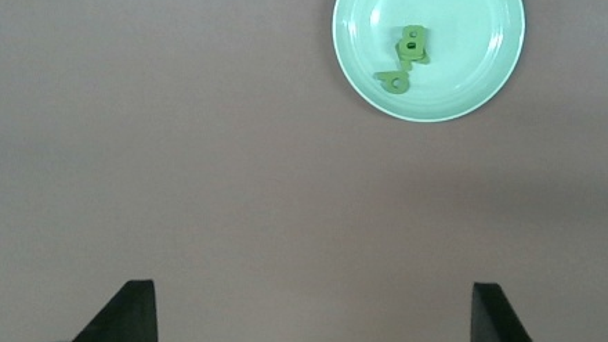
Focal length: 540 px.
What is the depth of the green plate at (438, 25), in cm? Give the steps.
Real size ≈ 20.0 cm
Edges: (333, 25), (524, 25)
Size in the image = 524 − 333 = 191 px
Depth = focal length × real size ÷ size in the image = 540 × 20.0 ÷ 191 = 56.5 cm
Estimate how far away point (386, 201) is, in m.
0.61
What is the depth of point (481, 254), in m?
0.62
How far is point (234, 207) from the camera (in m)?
0.62
